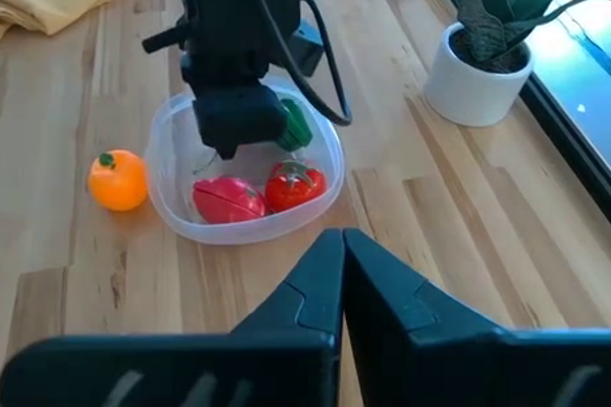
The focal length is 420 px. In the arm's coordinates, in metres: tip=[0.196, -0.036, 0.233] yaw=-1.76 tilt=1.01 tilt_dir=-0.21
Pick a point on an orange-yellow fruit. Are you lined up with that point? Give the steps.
Orange-yellow fruit: at (119, 171)
Going straight down, the gripper lands at: (305, 405)
Error right in the picture ~ -0.166 m
Error up in the picture ~ 0.175 m
Picture right, in the arm's axes = (cos(yaw), sin(yaw)) = (cos(-1.76), sin(-1.76)) = (-0.188, -0.982)
Picture up, in the arm's axes = (-sin(yaw), cos(yaw)) = (0.982, -0.188)
Move = error right * picture right + error up * picture up = -0.166 * (-0.188, -0.982) + 0.175 * (0.982, -0.188) = (0.203, 0.130) m
Target = tip + move = (0.196, -0.036) + (0.203, 0.130) = (0.399, 0.094) m
Length of the move = sqrt(0.203**2 + 0.130**2) = 0.241 m
Lined up (within 0.02 m)? 0.241 >= 0.02, so no
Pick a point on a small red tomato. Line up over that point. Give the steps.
Small red tomato: at (295, 184)
Going straight down, the gripper lands at: (305, 405)
Error right in the picture ~ -0.010 m
Error up in the picture ~ 0.170 m
Picture right, in the arm's axes = (cos(yaw), sin(yaw)) = (cos(-1.76), sin(-1.76)) = (-0.188, -0.982)
Picture up, in the arm's axes = (-sin(yaw), cos(yaw)) = (0.982, -0.188)
Move = error right * picture right + error up * picture up = -0.010 * (-0.188, -0.982) + 0.170 * (0.982, -0.188) = (0.169, -0.022) m
Target = tip + move = (0.196, -0.036) + (0.169, -0.022) = (0.365, -0.058) m
Length of the move = sqrt(0.169**2 + (-0.022)**2) = 0.170 m
Lined up before the move (within 0.02 m)? 0.170 >= 0.02, so no
